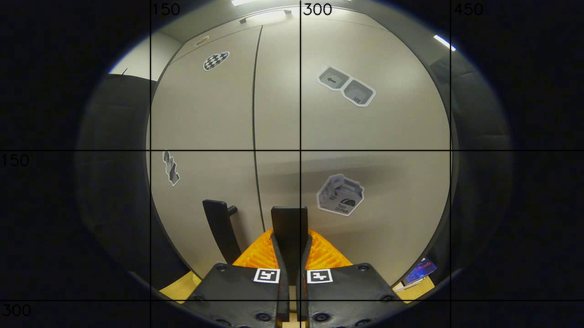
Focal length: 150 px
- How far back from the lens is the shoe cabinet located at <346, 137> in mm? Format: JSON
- {"value_mm": 133}
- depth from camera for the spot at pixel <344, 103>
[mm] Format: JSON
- {"value_mm": 130}
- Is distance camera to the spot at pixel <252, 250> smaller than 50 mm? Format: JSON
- {"value": false}
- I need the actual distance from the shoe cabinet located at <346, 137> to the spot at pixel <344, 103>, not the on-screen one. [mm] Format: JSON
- {"value_mm": 41}
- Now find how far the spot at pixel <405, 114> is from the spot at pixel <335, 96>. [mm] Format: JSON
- {"value_mm": 85}
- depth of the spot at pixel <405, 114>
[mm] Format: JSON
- {"value_mm": 119}
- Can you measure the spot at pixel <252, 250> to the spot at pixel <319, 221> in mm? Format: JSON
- {"value_mm": 79}
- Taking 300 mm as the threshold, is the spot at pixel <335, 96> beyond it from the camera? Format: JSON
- {"value": false}
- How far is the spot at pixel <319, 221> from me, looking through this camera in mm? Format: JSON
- {"value_mm": 146}
